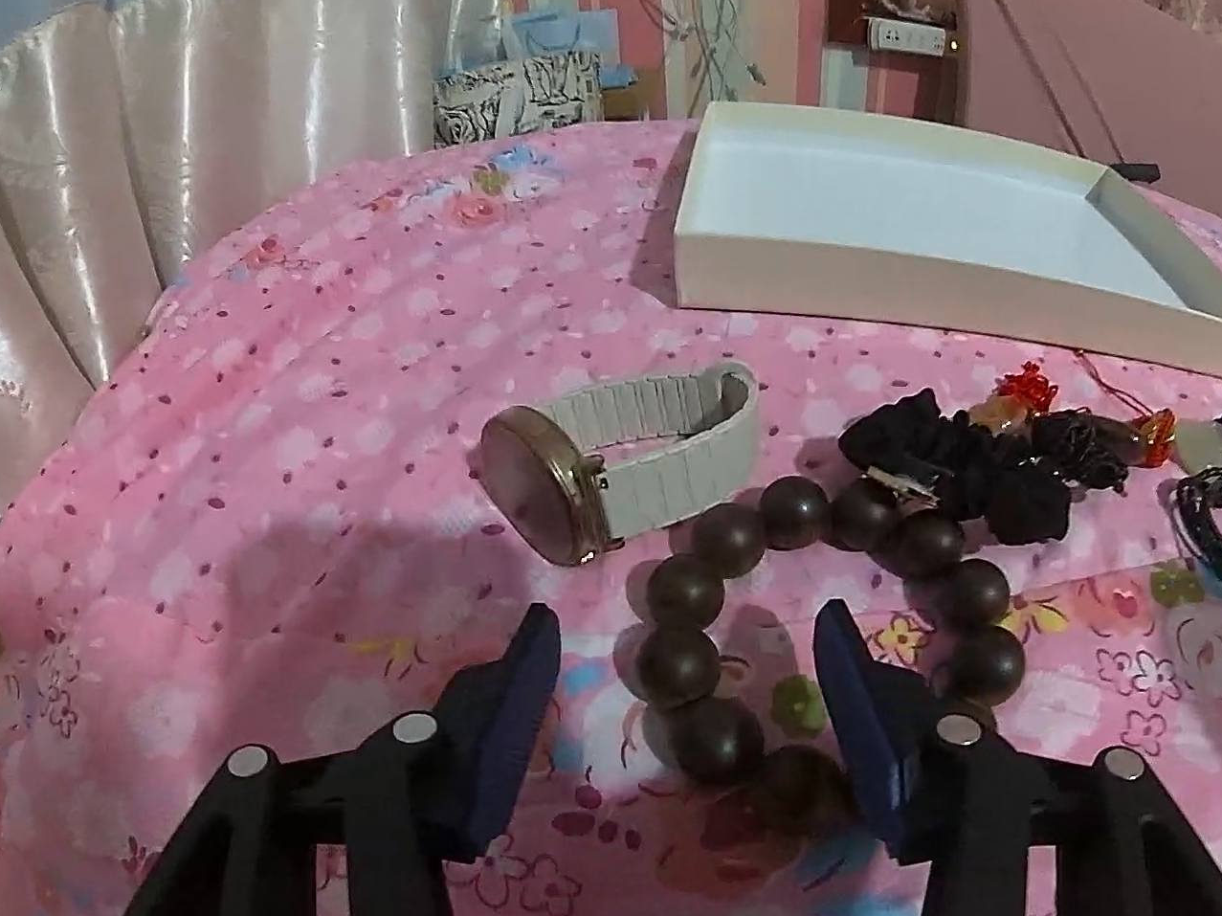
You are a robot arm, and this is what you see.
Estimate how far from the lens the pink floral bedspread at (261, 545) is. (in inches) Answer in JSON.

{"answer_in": 5.9}

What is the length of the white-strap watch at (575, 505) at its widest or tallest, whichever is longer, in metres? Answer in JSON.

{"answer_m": 0.076}

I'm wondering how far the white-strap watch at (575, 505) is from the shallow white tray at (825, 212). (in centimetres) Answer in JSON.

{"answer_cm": 24.2}

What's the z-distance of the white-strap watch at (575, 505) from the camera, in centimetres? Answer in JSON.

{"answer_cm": 13.4}

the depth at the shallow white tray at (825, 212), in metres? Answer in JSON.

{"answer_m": 0.294}

